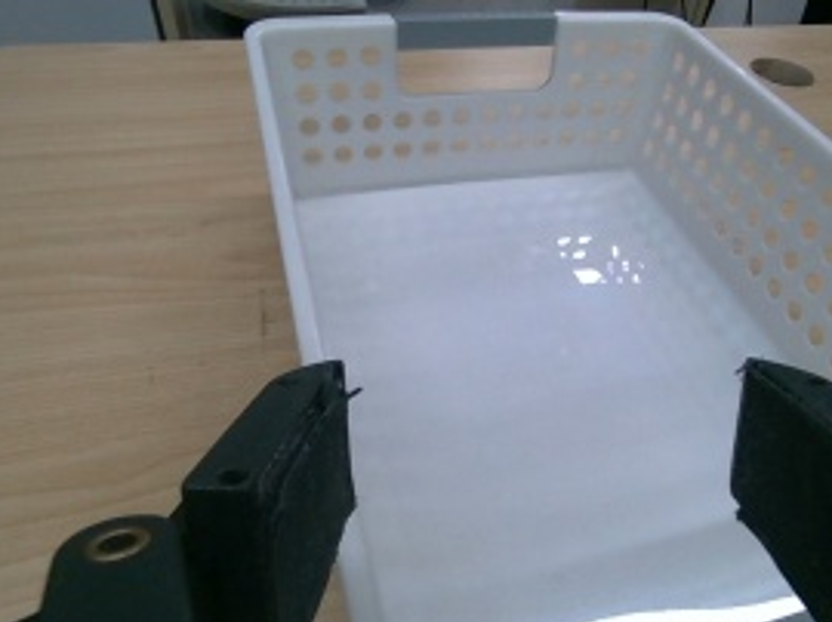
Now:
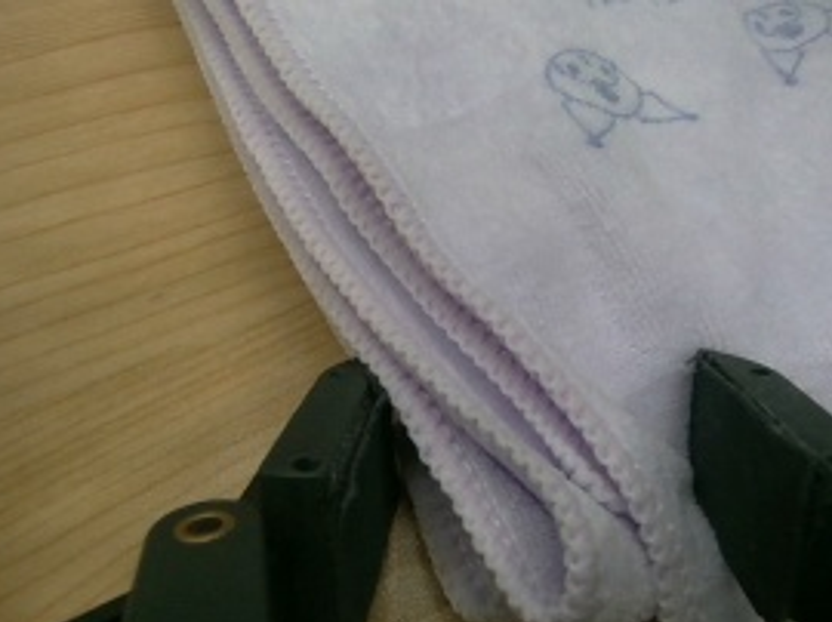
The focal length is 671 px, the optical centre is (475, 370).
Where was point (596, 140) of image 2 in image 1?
out of view
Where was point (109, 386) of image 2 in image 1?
out of view
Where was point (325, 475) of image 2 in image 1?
on the gripper
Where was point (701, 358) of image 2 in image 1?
on the gripper
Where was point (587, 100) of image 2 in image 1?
out of view
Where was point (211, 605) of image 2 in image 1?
on the gripper
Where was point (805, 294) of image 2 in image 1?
out of view
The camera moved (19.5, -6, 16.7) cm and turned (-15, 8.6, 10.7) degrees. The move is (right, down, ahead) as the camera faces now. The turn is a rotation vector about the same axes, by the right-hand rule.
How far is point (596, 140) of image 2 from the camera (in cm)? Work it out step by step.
Match in image 1: out of view, so can't triangulate
Estimated depth ≈ 10.1 cm
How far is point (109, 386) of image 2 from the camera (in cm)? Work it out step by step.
Match in image 1: out of view, so can't triangulate
Estimated depth ≈ 11.1 cm
